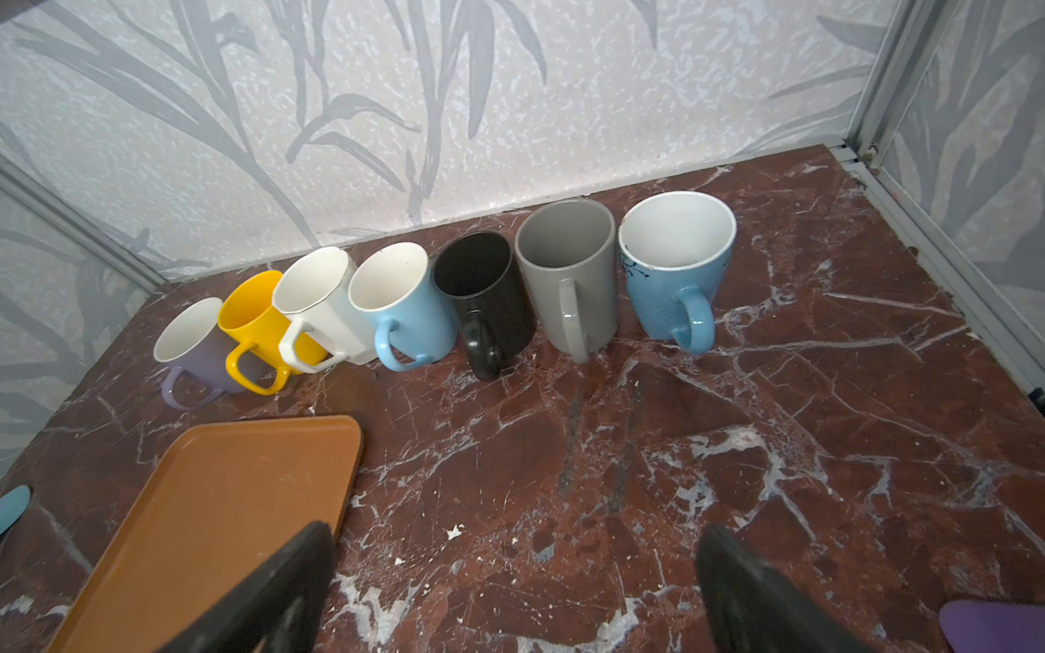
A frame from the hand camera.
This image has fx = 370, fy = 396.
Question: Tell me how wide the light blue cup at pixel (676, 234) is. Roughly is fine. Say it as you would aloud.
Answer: seven centimetres

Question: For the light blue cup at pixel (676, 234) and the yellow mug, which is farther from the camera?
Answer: the yellow mug

